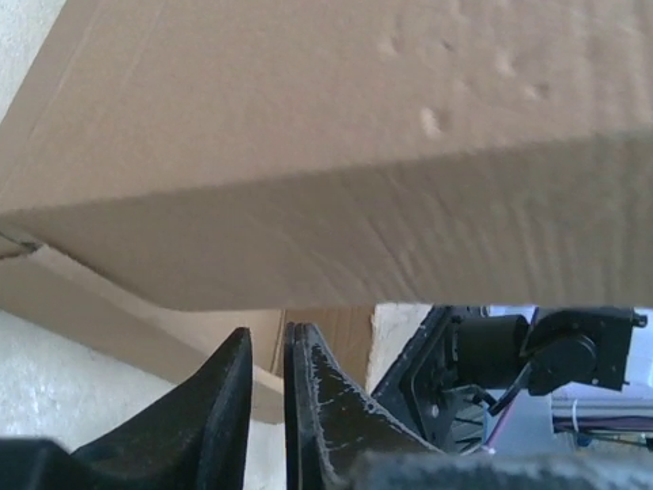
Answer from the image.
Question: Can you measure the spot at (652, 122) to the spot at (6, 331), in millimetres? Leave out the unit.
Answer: 200

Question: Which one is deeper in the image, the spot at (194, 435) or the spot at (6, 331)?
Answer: spot at (6, 331)

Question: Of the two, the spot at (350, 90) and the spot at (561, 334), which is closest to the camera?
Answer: spot at (350, 90)

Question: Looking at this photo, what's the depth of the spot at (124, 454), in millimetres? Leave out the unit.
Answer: 72

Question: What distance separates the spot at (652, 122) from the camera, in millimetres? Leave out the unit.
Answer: 90

